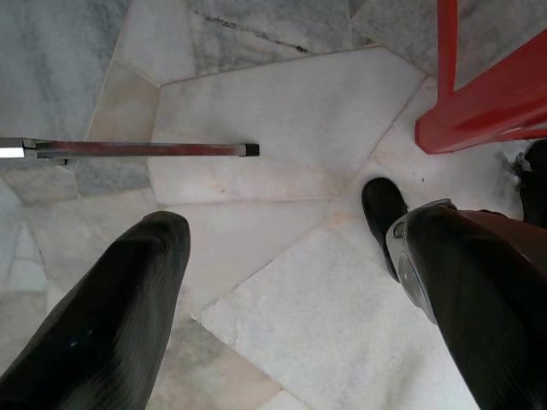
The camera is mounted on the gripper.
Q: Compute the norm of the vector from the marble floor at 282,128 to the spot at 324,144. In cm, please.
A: 8.1
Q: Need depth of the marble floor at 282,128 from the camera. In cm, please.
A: 62.6
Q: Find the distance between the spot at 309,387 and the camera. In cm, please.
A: 67.4
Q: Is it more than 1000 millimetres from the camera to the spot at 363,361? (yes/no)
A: No
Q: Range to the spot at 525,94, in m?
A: 0.293
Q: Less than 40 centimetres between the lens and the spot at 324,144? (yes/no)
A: No
